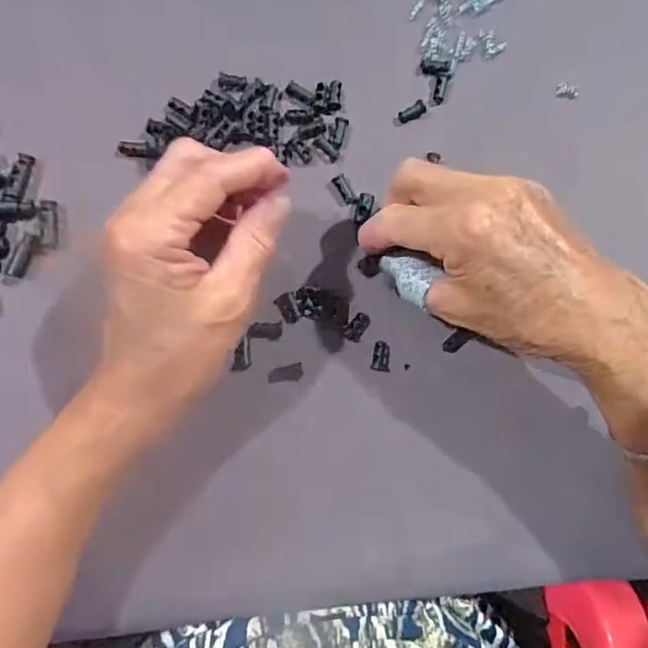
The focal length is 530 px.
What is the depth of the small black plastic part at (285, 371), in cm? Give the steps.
Endpoints: (267, 379), (303, 370)
Actual size ≈ 2.1 cm
Apparent size = √((303 - 267)² + (379 - 370)²) = 37 px
Depth = focal length × actual size / apparent size = 530 × 2.1 / 37 = 30.1 cm
